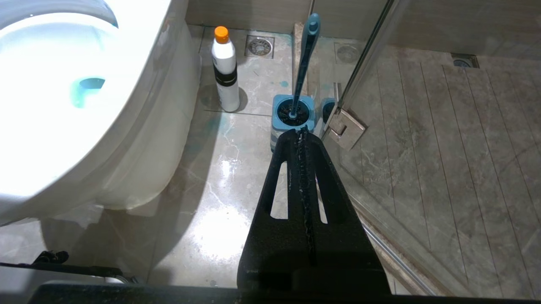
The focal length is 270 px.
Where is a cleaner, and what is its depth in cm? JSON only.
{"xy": [224, 70], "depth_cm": 68.1}
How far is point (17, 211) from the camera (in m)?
0.308
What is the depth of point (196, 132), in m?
0.808
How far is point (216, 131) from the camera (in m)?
0.815
